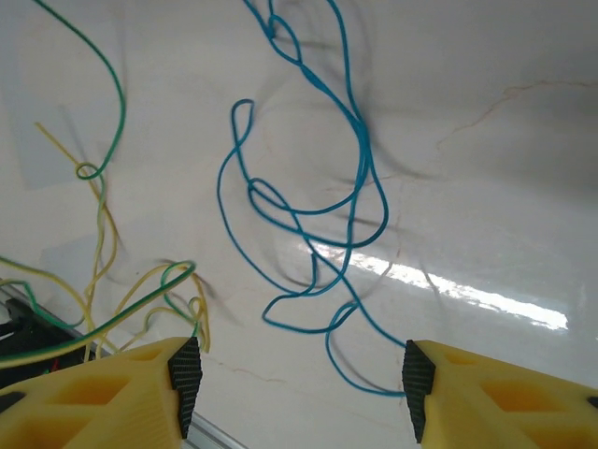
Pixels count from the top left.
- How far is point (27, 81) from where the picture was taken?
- 303 mm.
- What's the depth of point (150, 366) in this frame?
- 73 mm.
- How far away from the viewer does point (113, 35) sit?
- 226 mm.
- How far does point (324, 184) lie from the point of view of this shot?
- 174 mm.
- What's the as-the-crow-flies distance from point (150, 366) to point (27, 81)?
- 336 mm.
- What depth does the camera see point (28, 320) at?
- 465 mm.
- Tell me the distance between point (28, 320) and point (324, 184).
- 482 mm.
